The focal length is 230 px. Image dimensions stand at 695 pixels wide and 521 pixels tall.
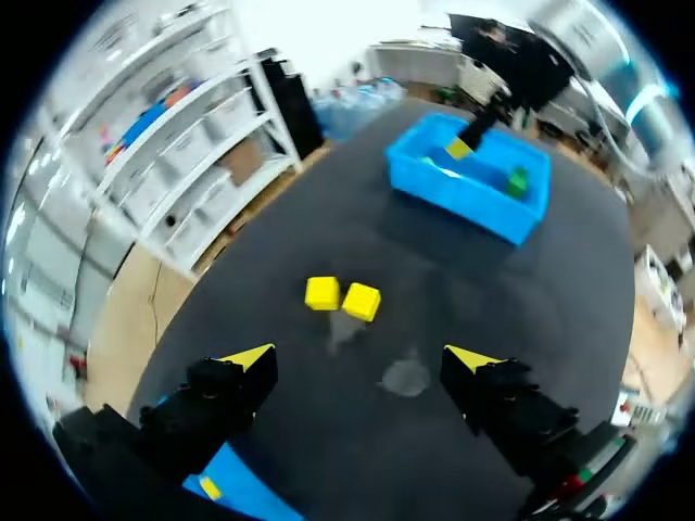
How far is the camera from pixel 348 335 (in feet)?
0.837

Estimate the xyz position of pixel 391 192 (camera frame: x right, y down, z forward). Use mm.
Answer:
(53, -117, 351)

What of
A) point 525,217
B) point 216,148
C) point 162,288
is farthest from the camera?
point 162,288

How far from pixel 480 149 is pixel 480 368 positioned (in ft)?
1.291

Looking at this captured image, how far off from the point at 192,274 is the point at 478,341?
1597mm

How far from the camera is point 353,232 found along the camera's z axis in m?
0.324

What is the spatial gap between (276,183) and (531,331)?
171.6 cm

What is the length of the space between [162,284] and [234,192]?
0.983m

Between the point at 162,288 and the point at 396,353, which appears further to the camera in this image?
the point at 162,288

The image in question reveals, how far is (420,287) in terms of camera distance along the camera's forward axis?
0.268 meters

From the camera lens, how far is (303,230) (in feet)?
1.124

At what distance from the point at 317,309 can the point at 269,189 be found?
152.4cm

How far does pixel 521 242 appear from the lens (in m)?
0.251

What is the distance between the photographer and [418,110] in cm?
49.5

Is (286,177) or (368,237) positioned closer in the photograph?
(368,237)

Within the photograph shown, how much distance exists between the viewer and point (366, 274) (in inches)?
11.38

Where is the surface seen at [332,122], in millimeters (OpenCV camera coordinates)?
(-192, -1084, 1478)

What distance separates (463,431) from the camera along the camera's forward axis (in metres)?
0.177

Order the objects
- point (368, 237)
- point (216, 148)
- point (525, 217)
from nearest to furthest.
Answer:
1. point (525, 217)
2. point (368, 237)
3. point (216, 148)

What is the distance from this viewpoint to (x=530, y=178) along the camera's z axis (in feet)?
0.926

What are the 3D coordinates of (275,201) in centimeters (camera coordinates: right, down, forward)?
(-15.3, -11.9, 39.2)

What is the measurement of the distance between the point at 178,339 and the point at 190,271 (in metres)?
1.226
